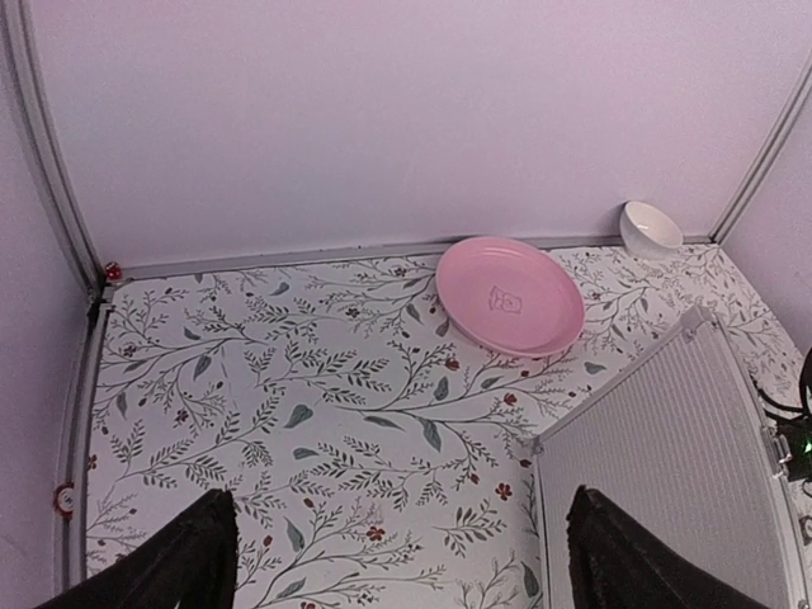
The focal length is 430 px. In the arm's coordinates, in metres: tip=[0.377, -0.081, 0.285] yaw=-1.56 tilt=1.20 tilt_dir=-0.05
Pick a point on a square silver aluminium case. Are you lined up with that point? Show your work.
Square silver aluminium case: pixel (675, 440)
Where the gripper would land if it went straight down: (348, 594)
Offset right in the picture ≈ 0.184 m
Offset up in the picture ≈ 0.060 m
Picture right, in the arm's axes = (cos(yaw), sin(yaw)) = (cos(-1.56), sin(-1.56)) = (0.011, -1.000)
Picture up, in the arm's axes = (-sin(yaw), cos(yaw)) = (1.000, 0.011)
Move = offset right · picture right + offset up · picture up = 0.184 · (0.011, -1.000) + 0.060 · (1.000, 0.011) = (0.062, -0.183) m
Target = tip + move = (0.377, -0.081) + (0.062, -0.183) = (0.439, -0.264) m
Length of the move = √(0.062² + (-0.183)²) = 0.193 m
Lined up (within 0.02 m)? 0.193 ≥ 0.02, so no
